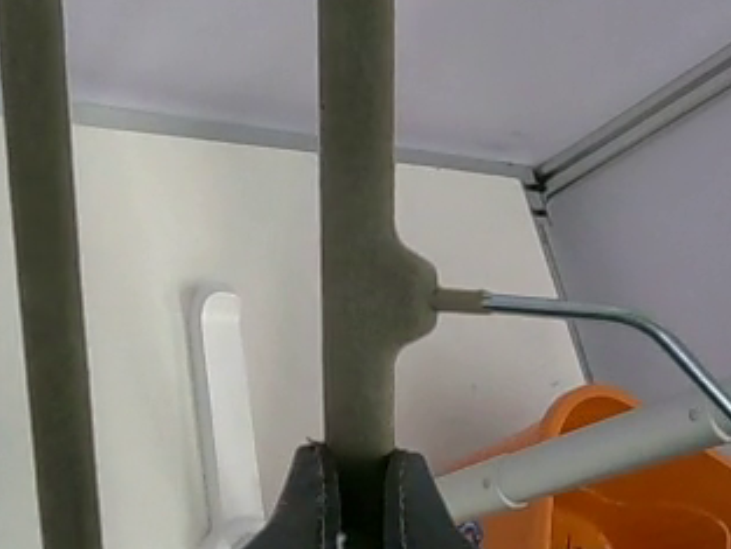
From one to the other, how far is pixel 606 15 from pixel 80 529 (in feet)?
2.21

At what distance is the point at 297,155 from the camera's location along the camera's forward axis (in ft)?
2.46

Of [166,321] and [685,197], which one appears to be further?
[685,197]

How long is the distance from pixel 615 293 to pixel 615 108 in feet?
0.62

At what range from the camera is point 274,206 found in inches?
27.94

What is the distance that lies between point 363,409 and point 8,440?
1.403 ft

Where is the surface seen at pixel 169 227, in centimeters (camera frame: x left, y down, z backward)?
(13.6, -3.1, -63.9)

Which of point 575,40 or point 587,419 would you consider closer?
point 587,419

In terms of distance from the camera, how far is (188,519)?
1.824 feet

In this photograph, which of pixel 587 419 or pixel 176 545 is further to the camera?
pixel 587 419

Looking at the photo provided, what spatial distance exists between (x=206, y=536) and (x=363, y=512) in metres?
0.47

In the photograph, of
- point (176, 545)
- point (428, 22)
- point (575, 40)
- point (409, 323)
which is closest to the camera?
point (409, 323)

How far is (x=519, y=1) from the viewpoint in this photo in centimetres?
68.6

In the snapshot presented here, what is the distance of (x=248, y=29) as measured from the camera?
24.48 inches

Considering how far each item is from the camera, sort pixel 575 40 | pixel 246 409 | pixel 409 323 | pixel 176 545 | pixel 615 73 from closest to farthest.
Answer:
pixel 409 323 < pixel 176 545 < pixel 246 409 < pixel 575 40 < pixel 615 73

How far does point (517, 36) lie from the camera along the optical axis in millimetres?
732

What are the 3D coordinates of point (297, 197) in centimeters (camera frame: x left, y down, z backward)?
(5.3, -6.0, -73.0)

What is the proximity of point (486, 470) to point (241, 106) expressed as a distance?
41.7 centimetres

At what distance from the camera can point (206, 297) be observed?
0.61 metres

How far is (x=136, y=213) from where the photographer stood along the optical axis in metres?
0.63

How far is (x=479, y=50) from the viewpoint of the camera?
0.73 m

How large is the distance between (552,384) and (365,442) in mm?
725

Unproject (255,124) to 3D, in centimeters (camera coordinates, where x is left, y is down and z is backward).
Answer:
(8.7, -11.7, -73.6)
